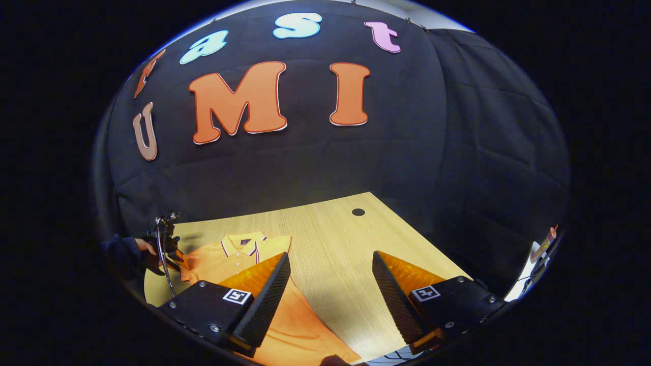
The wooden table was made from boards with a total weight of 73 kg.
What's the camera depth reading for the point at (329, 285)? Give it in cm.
34.1 centimeters
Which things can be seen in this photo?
An orange shirt, a wooden table, colourful letters on a black backdrop, and a gripper with two fingers.
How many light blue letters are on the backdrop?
There are two light blue letters.
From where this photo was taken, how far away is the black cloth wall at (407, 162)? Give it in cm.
75.0 centimeters
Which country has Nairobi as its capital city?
Kenya
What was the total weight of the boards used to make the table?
73 kg
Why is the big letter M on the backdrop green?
It's orange, not green.
